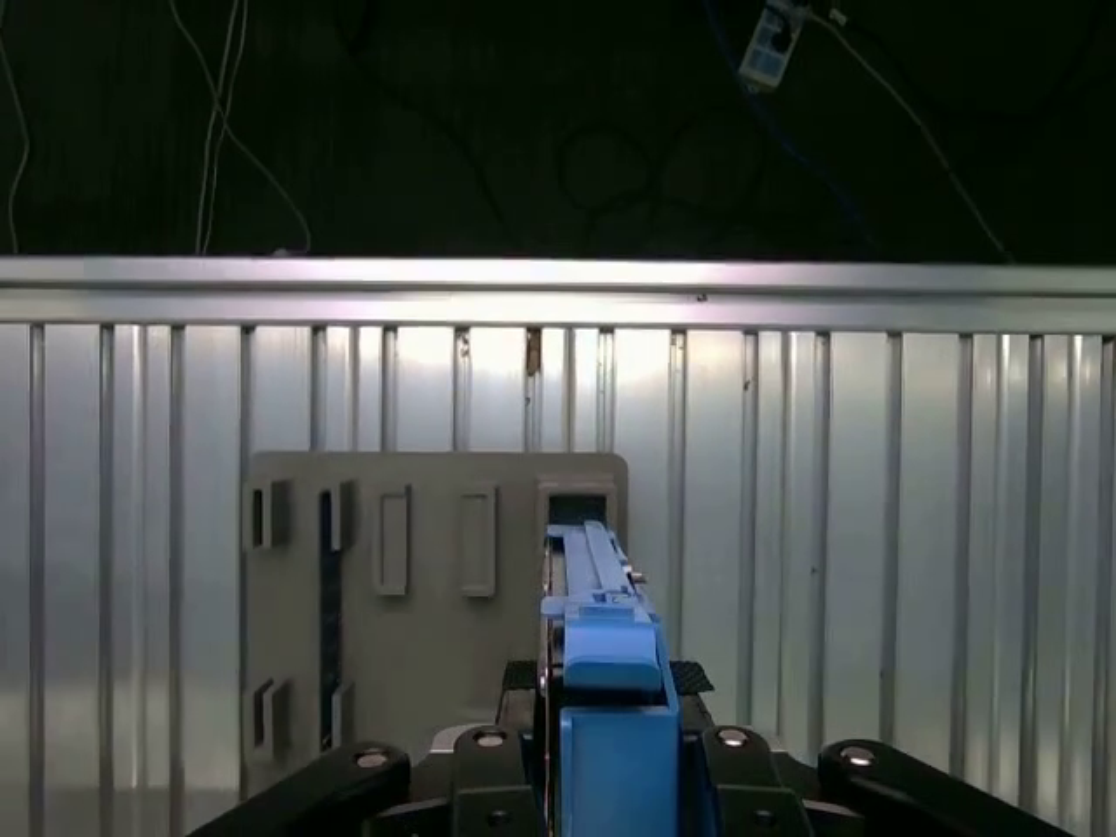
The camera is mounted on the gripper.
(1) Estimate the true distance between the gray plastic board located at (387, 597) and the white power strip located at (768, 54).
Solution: Estimated: 119.5 cm.
